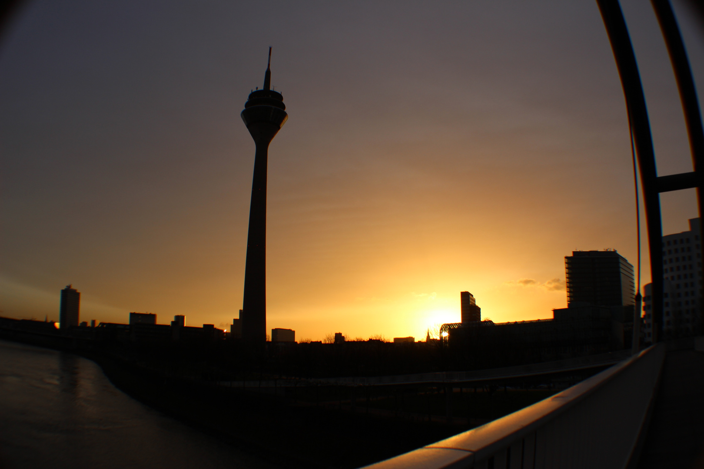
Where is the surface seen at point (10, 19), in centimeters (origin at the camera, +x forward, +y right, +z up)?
(634, -476, 299)

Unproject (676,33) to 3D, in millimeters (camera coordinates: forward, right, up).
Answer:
(9367, 6676, 4131)

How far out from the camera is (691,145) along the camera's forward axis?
1112 cm

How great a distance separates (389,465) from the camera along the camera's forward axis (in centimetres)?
117

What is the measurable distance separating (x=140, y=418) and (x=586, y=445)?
52009mm

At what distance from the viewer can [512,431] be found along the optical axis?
1544 millimetres

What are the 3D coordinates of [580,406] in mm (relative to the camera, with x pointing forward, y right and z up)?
(2811, 1411, -1060)

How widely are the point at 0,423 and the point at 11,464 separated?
13662 mm

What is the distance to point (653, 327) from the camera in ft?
53.1

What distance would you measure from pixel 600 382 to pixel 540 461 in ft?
5.80

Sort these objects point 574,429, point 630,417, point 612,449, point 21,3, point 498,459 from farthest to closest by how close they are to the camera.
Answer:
point 21,3 > point 630,417 > point 612,449 > point 574,429 > point 498,459

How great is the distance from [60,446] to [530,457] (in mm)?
45630

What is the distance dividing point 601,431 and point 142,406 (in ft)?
193

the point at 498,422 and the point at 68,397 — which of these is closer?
the point at 498,422

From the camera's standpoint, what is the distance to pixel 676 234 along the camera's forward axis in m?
58.3

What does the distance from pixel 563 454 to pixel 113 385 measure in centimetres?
7595

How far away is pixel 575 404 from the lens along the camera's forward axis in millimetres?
2607

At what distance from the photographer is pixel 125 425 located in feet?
142

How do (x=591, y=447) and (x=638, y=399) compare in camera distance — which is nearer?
(x=591, y=447)

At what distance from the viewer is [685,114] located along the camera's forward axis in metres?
10.9

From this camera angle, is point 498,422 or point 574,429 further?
point 574,429

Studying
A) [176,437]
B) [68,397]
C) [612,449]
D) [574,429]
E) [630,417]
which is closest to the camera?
[574,429]

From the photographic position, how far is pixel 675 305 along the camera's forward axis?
66.2 meters
